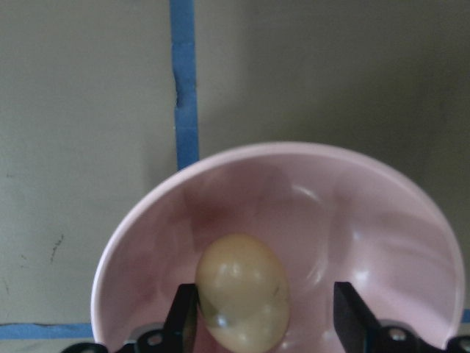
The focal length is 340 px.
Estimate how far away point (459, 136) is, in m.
0.162
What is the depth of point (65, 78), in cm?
14.8
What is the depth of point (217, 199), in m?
0.155
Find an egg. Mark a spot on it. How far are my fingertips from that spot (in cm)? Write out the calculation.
Where the fingertips would meet: pixel (263, 299), depth ~ 16.0 cm
Egg: pixel (242, 283), depth ~ 14.7 cm
Ahead = object depth - fingertip depth = 14.7 - 16.0 = -1.3 cm
Right of the fingertips ~ -1.0 cm
Down from the fingertips ~ -1.2 cm
Total distance = sqrt(ahead**2 + right**2 + down**2) = sqrt((-1.3)**2 + (-1.0)**2 + (-1.2)**2) = 2.0 cm
